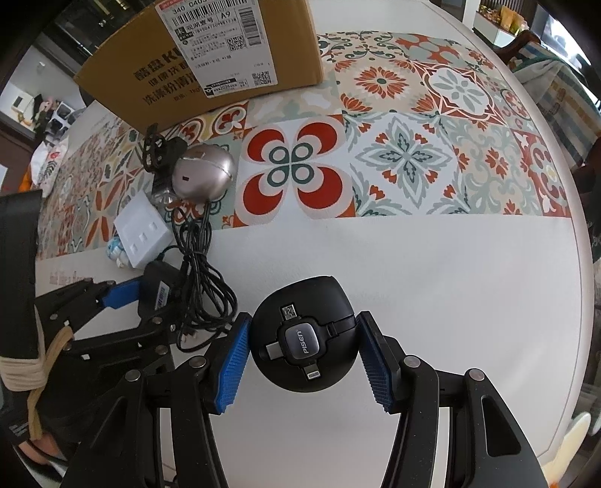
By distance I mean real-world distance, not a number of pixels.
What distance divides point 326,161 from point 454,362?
0.573ft

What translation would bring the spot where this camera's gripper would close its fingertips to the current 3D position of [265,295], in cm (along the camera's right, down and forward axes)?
(-2.8, -1.1, 2.8)

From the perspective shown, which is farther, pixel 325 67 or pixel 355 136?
pixel 325 67

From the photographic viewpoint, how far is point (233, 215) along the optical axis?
17.3 centimetres

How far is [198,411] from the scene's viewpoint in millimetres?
49

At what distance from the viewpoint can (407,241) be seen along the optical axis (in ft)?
0.47

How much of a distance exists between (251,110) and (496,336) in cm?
28.9

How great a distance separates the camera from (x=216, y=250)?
0.560 feet

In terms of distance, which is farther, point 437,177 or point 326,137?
point 326,137

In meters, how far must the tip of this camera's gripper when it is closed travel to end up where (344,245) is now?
0.06

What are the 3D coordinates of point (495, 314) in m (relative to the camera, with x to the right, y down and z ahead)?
(0.139, 0.040, 0.122)

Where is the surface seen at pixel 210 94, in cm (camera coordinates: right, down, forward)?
(-9.3, -16.3, 17.4)

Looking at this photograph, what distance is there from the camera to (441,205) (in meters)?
0.14

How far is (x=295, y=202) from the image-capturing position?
164 millimetres

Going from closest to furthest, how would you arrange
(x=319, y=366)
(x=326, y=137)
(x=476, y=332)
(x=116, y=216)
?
1. (x=319, y=366)
2. (x=476, y=332)
3. (x=326, y=137)
4. (x=116, y=216)

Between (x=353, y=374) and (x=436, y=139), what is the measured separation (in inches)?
7.58

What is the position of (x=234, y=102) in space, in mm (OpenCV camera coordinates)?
(-72, -162, 192)

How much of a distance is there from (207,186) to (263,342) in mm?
120

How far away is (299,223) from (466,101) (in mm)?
216

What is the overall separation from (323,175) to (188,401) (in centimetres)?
15.9

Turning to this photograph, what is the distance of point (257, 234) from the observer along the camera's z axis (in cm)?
16.6

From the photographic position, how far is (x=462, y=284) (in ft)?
0.43

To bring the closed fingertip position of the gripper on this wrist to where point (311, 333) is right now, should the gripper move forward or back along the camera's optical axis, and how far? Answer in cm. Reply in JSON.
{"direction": "back", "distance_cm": 3.2}

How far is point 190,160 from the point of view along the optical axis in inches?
6.17

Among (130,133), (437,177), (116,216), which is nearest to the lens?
(437,177)

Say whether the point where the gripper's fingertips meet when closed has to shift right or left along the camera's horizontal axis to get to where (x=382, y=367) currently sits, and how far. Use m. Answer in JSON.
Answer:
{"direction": "right", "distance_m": 0.027}
